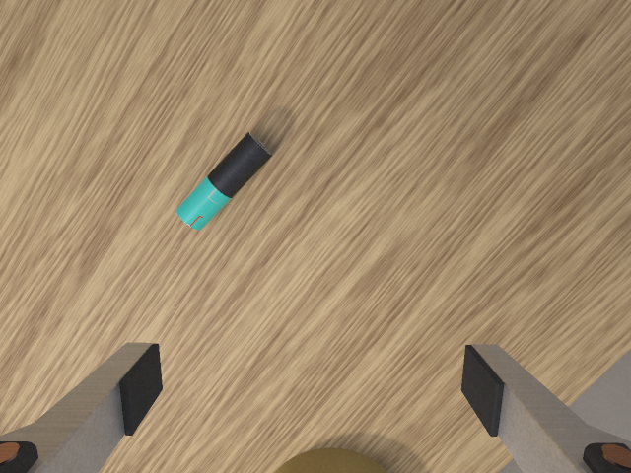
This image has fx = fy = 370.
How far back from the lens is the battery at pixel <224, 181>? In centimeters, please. 23.1 centimetres
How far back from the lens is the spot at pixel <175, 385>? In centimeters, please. 28.7 centimetres
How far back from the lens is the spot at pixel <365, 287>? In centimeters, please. 26.6 centimetres
